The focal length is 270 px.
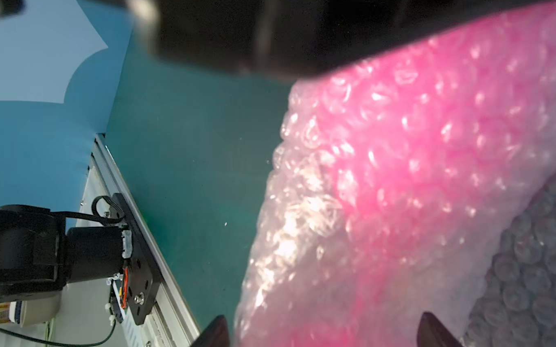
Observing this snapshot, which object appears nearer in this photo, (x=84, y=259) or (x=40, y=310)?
(x=84, y=259)

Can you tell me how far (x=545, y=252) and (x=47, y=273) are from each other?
439 mm

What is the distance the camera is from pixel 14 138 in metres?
0.576

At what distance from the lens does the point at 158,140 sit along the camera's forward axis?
40.2cm

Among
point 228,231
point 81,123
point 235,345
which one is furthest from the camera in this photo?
point 81,123

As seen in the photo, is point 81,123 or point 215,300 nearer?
point 215,300

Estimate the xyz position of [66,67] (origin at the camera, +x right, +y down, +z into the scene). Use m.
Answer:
(-0.380, -0.179, 0.567)

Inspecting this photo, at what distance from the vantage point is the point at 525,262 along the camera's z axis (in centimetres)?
10.1

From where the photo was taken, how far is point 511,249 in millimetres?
105

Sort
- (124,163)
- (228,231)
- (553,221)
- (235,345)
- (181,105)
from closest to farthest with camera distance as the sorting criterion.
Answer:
(553,221) → (235,345) → (228,231) → (181,105) → (124,163)

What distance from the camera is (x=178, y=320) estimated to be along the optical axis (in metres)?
0.304

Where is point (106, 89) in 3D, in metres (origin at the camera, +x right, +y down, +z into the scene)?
(-0.337, -0.156, 0.609)

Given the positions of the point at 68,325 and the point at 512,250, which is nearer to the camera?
the point at 512,250

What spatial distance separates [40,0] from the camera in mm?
515

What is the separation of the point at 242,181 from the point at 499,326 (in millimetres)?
199

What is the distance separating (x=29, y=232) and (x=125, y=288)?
12.0 centimetres

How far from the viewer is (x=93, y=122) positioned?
2.049ft

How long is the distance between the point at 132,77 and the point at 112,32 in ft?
0.380

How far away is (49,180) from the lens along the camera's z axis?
24.93 inches

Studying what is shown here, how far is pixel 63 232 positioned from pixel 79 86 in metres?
0.342

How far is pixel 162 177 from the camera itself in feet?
1.238

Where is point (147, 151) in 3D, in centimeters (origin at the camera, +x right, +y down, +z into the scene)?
(-18.5, -2.9, 42.9)

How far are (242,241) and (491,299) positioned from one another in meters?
0.180
